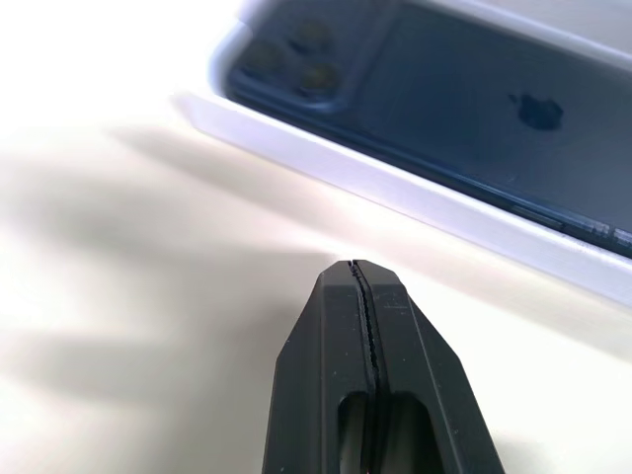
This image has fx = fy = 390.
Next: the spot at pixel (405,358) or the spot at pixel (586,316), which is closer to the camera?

spot at pixel (405,358)

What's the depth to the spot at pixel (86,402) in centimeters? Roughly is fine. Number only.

10

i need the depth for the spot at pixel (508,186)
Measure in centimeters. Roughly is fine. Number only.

11

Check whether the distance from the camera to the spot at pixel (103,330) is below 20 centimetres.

Yes

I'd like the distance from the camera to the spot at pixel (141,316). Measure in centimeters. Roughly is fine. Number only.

10

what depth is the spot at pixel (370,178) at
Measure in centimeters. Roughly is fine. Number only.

11

